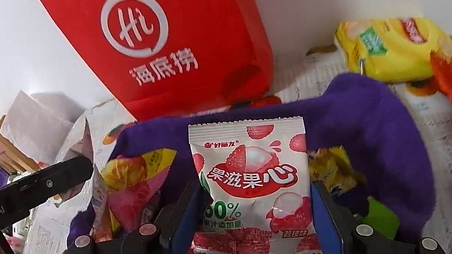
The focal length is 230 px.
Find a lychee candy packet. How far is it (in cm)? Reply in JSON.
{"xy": [252, 166], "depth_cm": 11.5}
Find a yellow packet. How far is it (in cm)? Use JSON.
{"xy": [388, 50], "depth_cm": 22.4}
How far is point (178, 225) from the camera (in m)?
0.078
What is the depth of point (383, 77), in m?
0.229
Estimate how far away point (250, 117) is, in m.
0.232
